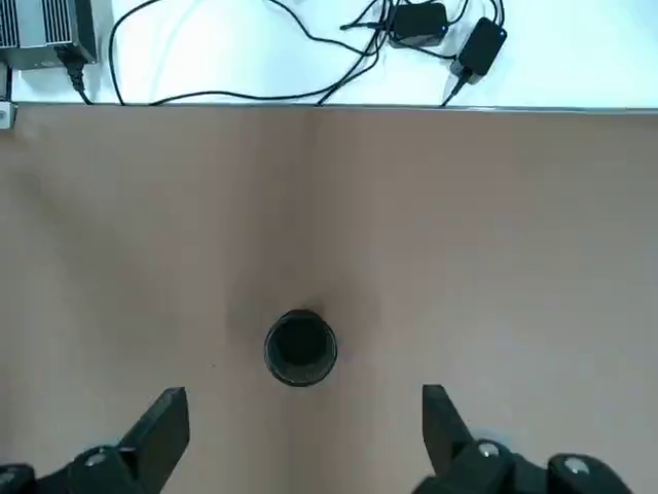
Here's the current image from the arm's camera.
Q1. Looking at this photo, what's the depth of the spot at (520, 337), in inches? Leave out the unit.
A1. 23.4

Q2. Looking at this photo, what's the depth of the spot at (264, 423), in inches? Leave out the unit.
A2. 22.4

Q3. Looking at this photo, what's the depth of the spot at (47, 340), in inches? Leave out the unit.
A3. 22.2

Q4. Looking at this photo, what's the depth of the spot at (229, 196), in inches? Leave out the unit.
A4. 23.3

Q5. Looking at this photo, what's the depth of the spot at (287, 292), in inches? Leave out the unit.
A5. 23.0

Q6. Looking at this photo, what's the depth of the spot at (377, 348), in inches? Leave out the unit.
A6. 23.0

